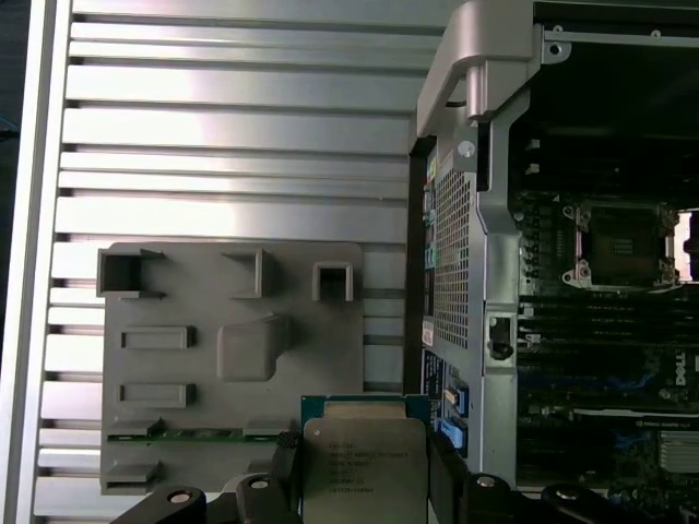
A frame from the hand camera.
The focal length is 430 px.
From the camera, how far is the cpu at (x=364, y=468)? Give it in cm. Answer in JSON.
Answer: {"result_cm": 14.1}
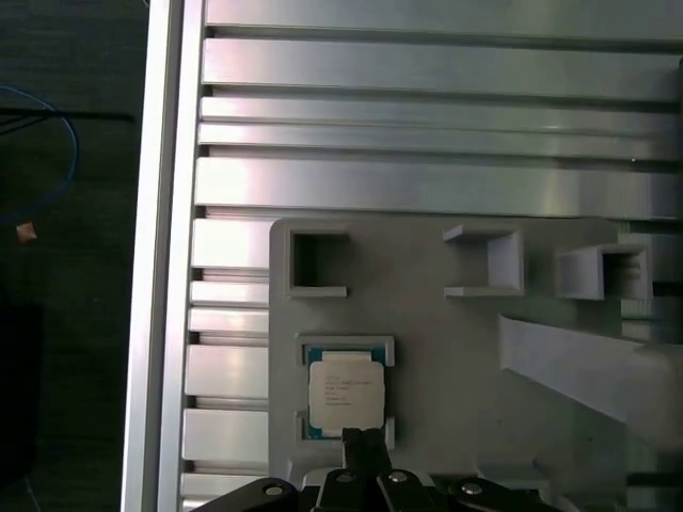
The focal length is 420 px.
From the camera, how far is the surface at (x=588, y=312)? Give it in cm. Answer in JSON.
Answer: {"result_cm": 26.0}
